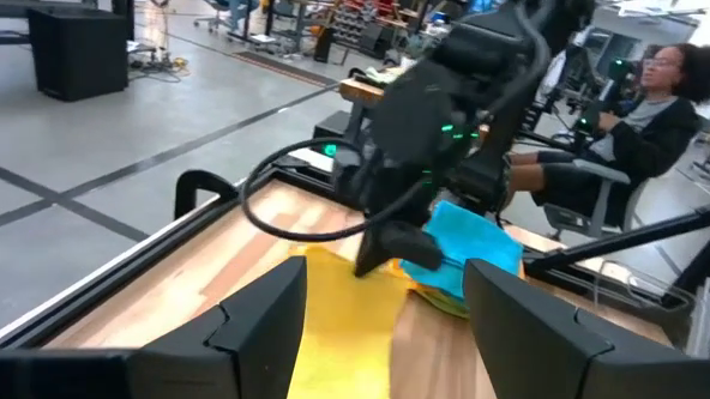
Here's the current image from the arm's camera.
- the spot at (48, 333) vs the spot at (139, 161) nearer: the spot at (48, 333)
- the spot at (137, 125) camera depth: 2.93 m
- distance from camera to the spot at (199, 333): 0.06 m
